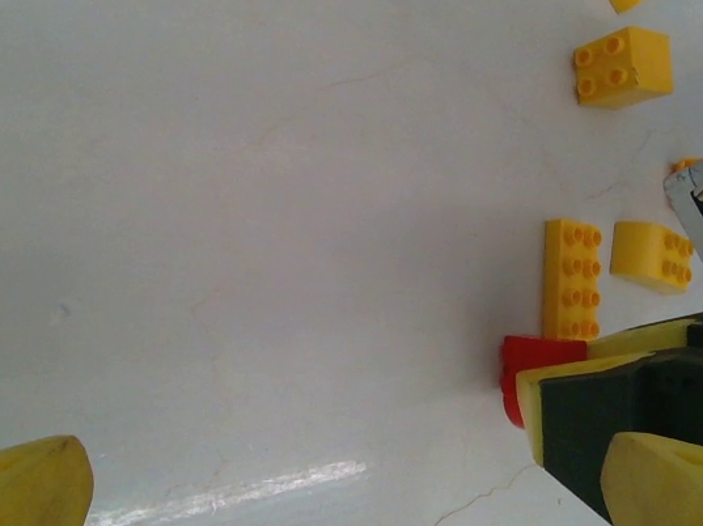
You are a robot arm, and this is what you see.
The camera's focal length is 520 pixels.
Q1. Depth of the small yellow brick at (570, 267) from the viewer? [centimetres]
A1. about 25.7 centimetres

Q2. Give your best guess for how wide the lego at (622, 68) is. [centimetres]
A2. about 4.9 centimetres

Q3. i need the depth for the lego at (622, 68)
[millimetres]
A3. about 261 millimetres

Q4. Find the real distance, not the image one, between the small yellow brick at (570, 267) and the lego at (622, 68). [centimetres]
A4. about 10.6 centimetres

